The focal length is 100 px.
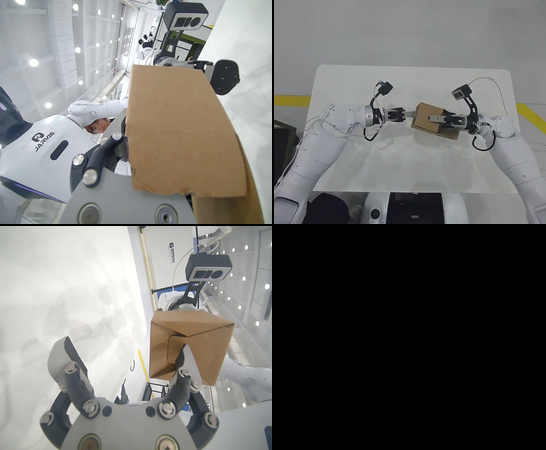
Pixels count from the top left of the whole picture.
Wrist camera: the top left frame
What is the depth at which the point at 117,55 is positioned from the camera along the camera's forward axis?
6155 mm

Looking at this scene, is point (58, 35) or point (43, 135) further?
point (58, 35)

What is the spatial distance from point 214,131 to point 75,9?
506.8 cm

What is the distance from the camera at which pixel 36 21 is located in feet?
7.950

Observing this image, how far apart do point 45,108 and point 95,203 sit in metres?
4.753

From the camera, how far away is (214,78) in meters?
0.169

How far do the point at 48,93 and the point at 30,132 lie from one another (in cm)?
428.0

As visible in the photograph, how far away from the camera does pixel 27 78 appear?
277.7cm

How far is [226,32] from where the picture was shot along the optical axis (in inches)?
12.25

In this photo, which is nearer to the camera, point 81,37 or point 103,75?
point 81,37

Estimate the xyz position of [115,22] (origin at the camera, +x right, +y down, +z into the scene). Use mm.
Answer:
(-961, -4181, 4925)

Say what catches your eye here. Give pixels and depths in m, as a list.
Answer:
- carton wall (180,127): 0.067 m

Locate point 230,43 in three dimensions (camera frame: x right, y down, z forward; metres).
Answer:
(0.300, -0.193, 0.287)

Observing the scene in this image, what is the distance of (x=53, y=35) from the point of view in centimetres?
294.5

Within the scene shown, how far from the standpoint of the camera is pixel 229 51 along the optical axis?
28.4 cm

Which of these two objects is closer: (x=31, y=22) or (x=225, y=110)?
(x=225, y=110)

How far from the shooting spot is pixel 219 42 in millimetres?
342

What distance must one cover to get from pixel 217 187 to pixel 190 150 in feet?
0.071
